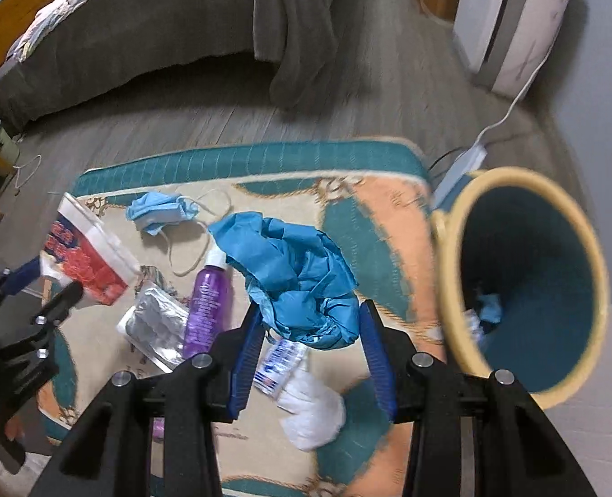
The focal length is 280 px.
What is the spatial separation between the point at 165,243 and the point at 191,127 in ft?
1.769

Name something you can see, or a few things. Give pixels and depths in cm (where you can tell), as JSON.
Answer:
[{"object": "purple bottle", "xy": [209, 303], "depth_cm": 23.0}, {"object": "rug", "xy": [388, 217], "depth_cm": 26.4}, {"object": "crumpled blue glove", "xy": [293, 271], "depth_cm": 10.9}, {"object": "bin", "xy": [587, 262]}]

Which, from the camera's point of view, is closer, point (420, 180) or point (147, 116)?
point (420, 180)

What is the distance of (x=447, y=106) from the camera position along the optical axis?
643 millimetres

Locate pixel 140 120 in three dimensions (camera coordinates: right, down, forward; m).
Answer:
(-0.547, -0.415, 0.724)

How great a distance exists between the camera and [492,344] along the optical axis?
39.3 centimetres

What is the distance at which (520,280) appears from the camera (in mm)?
348

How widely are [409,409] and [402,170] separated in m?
0.268

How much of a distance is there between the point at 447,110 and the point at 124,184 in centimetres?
78.1

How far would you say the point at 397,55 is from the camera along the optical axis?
29.62 inches

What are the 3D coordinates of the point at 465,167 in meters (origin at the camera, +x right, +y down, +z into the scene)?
(0.326, -0.164, 0.483)

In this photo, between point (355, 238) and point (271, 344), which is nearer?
point (271, 344)

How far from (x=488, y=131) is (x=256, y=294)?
31.57 inches

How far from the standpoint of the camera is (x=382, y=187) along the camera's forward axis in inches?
10.85

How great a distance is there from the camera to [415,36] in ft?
2.667

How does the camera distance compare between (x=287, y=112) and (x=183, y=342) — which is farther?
(x=287, y=112)

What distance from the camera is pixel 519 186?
0.246 m

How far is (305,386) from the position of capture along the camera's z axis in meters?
0.207
